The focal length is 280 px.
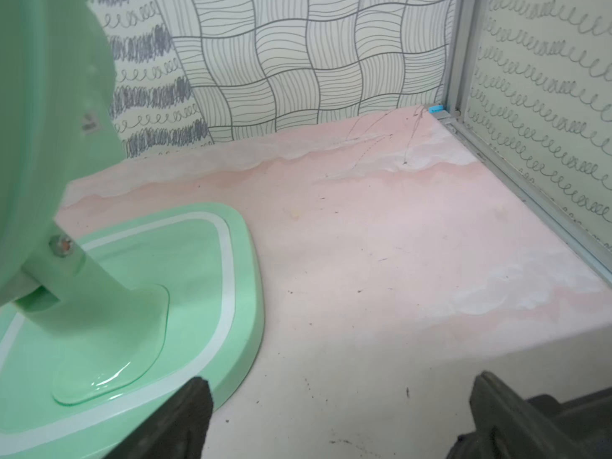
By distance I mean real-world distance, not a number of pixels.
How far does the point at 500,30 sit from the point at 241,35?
33.7 cm

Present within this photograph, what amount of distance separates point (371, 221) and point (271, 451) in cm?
18.6

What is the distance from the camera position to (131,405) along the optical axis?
0.572ft

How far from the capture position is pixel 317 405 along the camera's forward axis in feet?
0.567

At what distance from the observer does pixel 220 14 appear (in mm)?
363

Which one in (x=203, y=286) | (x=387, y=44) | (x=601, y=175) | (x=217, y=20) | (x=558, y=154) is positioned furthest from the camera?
(x=387, y=44)

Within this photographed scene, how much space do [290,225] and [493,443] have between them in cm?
23.0

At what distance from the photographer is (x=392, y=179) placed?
31.0 centimetres

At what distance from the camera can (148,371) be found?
0.609 feet

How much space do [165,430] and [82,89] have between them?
0.260 ft

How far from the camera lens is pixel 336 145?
38.1 cm

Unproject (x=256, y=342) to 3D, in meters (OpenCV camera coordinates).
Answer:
(-0.032, 0.071, 0.197)

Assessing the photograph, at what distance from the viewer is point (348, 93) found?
0.437m

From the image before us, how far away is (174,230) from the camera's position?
0.275 m

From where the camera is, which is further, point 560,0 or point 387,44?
point 387,44

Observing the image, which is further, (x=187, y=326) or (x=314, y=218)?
(x=314, y=218)

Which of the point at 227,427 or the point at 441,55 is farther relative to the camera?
the point at 441,55

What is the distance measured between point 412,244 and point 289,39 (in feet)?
1.022

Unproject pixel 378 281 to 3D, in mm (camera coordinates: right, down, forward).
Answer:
(60, 39, 223)

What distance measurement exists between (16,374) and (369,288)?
0.785 feet

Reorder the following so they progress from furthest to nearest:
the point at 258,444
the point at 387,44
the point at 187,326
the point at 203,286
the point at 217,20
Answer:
the point at 387,44 > the point at 217,20 > the point at 203,286 > the point at 187,326 > the point at 258,444

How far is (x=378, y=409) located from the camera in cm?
16.4

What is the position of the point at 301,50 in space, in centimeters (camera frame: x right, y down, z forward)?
(-0.4, -23.2, 39.4)
